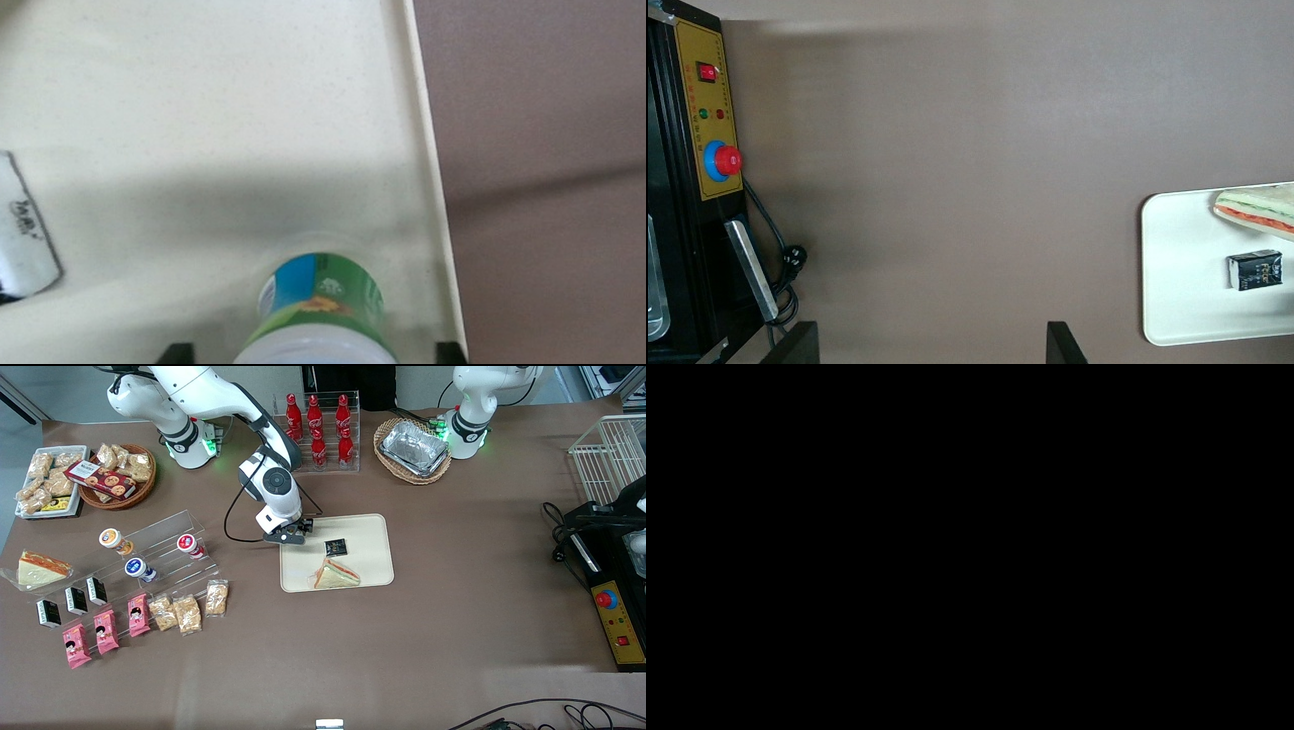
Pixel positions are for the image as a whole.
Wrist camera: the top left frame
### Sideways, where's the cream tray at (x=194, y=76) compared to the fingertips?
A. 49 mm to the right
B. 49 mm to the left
B

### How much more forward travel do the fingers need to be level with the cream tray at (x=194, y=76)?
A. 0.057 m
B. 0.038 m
B

